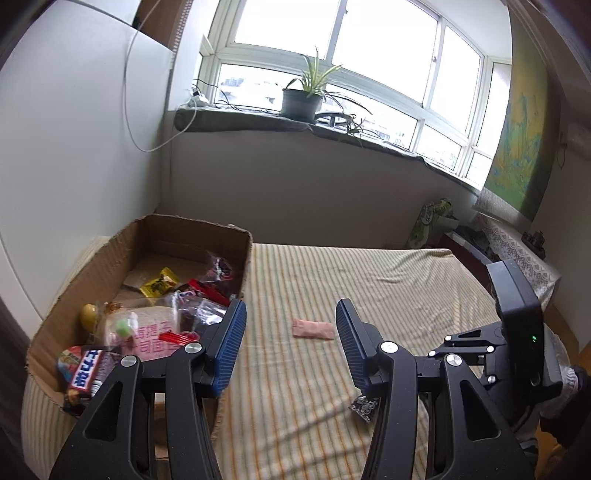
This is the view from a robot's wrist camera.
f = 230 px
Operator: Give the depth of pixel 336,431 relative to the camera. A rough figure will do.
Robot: about 15 cm
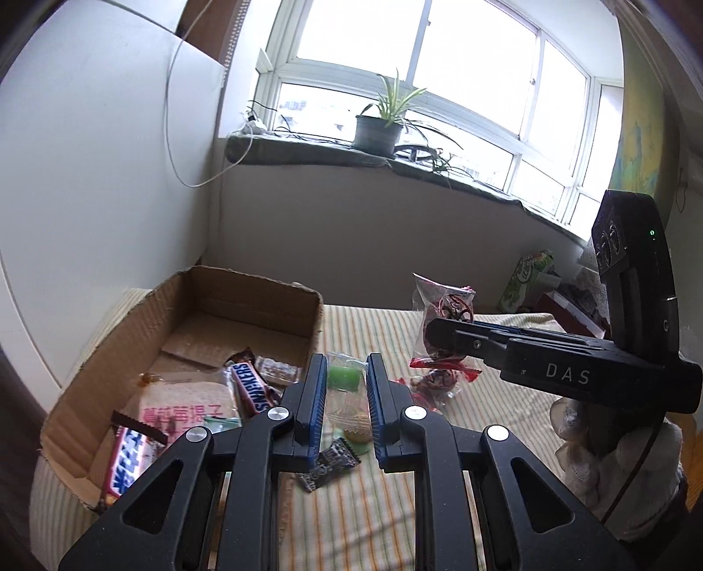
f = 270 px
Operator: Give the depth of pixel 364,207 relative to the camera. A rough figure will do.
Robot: about 73 cm
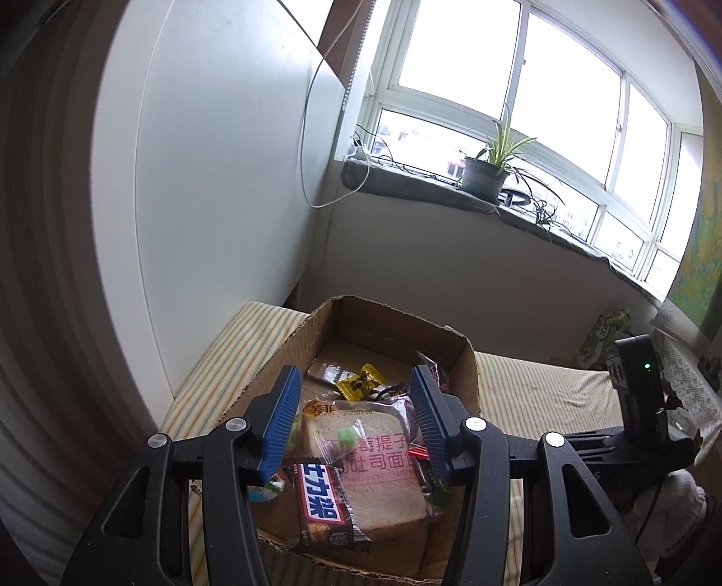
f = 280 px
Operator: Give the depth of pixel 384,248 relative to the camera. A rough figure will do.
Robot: about 76 cm
